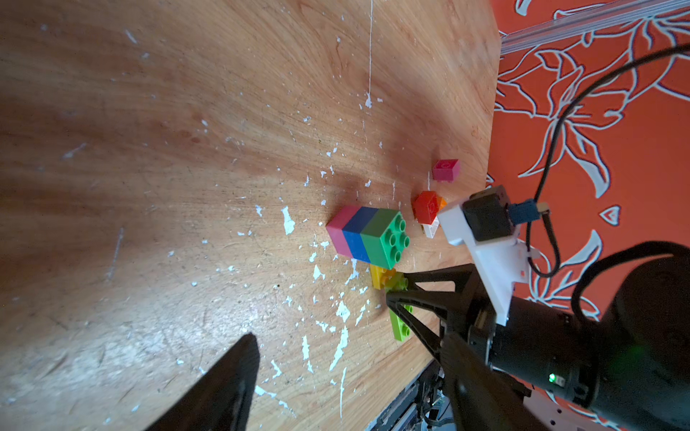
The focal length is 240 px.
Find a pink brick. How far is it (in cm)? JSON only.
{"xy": [446, 171], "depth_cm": 36.0}
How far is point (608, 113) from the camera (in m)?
0.573
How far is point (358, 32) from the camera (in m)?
0.220
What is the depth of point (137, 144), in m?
0.113
